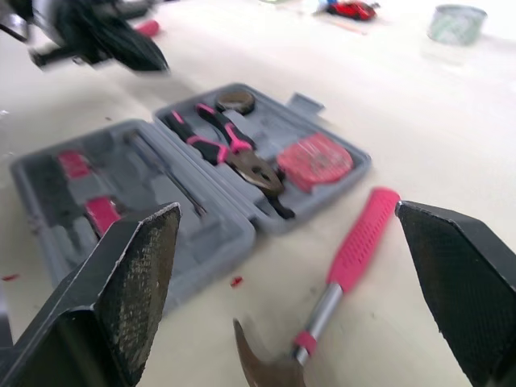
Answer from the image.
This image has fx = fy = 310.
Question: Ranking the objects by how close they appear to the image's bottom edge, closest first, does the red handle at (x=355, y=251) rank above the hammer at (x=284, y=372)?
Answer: no

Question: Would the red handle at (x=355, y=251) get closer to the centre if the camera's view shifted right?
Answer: yes

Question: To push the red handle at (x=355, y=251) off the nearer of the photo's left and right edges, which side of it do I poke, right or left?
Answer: left

